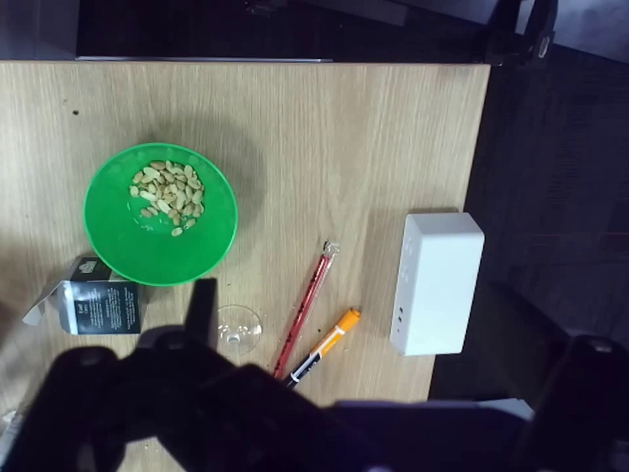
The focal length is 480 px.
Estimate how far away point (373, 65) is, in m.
0.543
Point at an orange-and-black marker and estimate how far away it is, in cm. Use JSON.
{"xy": [350, 316], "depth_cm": 64.8}
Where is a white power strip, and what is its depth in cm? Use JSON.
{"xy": [443, 235], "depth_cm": 55.9}
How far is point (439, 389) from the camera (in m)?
1.657
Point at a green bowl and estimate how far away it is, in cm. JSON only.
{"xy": [158, 259], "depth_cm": 54.6}
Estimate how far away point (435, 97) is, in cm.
56.5
